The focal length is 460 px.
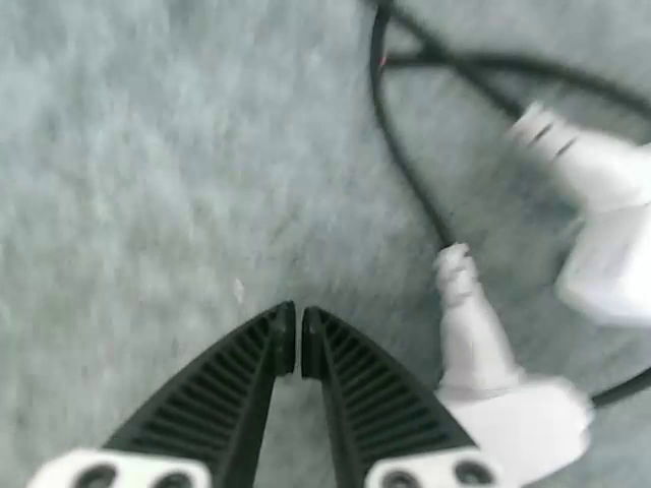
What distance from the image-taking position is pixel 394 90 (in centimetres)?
13.9

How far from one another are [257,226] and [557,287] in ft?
0.307

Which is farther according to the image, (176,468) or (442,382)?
(442,382)

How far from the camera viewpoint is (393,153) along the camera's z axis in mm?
139

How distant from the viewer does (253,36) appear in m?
0.135

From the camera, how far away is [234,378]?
0.319 feet

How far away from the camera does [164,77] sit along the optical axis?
0.435ft

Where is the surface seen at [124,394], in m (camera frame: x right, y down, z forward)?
(-0.059, 0.042, 0.128)

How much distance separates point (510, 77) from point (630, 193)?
1.96 inches

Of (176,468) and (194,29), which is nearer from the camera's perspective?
(176,468)

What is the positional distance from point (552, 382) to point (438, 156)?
7.0 cm

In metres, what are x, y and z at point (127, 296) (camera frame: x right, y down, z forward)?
(-0.058, 0.015, 0.129)

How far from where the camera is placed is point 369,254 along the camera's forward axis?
0.449ft

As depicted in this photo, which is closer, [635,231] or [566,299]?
[635,231]

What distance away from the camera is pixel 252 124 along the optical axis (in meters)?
0.135

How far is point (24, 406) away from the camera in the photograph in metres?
0.125

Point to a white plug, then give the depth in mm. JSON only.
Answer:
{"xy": [477, 346], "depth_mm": 121}

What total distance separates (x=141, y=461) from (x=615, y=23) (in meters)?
0.176
